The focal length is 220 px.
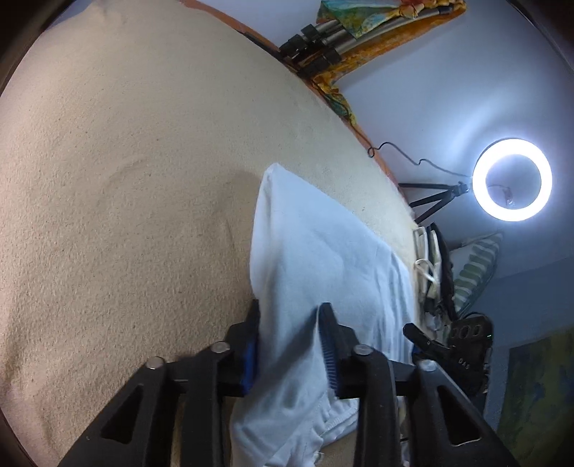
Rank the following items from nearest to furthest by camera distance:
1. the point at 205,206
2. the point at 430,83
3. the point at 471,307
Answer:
the point at 205,206
the point at 430,83
the point at 471,307

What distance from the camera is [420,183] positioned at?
55.1 cm

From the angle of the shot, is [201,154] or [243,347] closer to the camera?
[243,347]

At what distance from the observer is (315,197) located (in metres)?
0.17

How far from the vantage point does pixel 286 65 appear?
0.25 meters

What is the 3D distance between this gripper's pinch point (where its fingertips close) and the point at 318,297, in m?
0.02

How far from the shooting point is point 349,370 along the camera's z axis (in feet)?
0.23

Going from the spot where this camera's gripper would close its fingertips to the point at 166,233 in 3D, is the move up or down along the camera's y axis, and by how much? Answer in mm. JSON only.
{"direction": "up", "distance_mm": 42}

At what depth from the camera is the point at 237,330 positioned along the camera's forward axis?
3.59 inches

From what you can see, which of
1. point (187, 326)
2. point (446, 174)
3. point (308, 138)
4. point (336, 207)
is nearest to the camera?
point (187, 326)

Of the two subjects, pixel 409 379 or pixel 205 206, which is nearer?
pixel 409 379

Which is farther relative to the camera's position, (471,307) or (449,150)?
(471,307)

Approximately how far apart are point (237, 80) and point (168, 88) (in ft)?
0.26

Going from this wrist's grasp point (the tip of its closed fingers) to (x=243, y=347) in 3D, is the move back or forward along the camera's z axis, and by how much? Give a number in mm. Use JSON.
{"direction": "back", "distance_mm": 50}

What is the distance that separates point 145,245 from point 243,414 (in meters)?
0.10

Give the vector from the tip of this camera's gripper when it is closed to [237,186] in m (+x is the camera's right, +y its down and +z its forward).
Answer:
(-0.034, -0.076, 0.008)

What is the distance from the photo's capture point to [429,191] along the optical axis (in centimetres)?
55.4

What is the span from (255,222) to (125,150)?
0.09 m

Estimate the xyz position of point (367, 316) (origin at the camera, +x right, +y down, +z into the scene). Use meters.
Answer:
(0.069, 0.060, 0.183)

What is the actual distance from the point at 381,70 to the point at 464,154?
0.33 m

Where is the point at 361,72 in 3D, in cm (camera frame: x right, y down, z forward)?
(13.5, -33.5, 30.7)

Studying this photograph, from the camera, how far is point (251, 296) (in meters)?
0.13

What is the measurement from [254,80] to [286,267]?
197 millimetres

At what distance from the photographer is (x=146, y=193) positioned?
0.09 m

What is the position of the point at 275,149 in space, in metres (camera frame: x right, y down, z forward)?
(-0.012, -0.085, 0.177)

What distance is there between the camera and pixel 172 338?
0.09 meters

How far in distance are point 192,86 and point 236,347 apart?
0.18 meters
